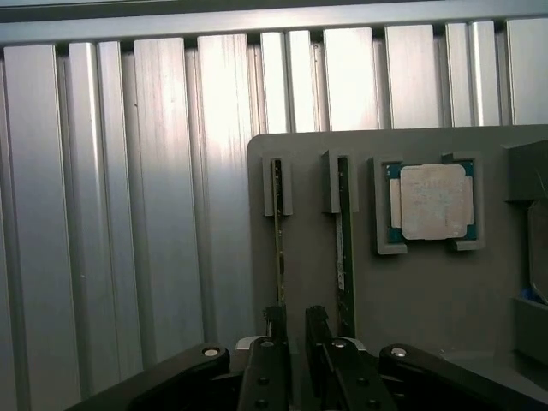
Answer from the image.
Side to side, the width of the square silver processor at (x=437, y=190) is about 4 cm.
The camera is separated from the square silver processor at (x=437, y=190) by 19 cm.
